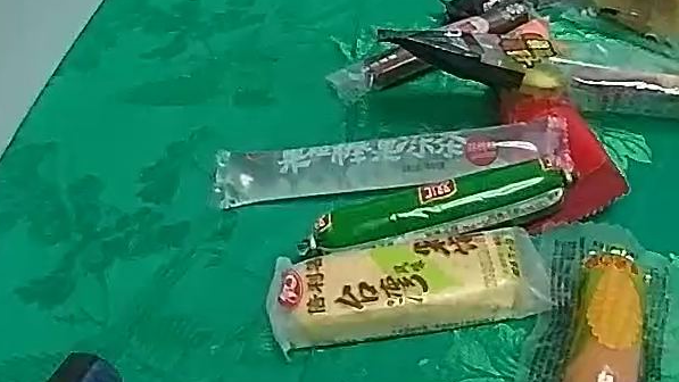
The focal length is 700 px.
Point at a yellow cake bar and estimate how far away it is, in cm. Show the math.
Position in the image: (407, 288)
Opposite edges: (266, 310), (545, 265)
Size in pixels = sqrt((545 - 266)**2 + (310 - 265)**2) = 283 px
True size ~ 9.8 cm
Depth = focal length * true size / size in pixels = 700 * 9.8 / 283 = 24.2 cm
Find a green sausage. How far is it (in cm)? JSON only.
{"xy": [441, 205], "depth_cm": 25.5}
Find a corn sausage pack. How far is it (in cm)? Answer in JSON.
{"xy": [597, 358], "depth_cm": 20.2}
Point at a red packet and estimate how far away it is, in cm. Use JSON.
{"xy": [578, 151], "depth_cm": 28.1}
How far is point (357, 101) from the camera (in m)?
0.350
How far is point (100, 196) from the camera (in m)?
0.313
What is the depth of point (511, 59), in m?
0.293
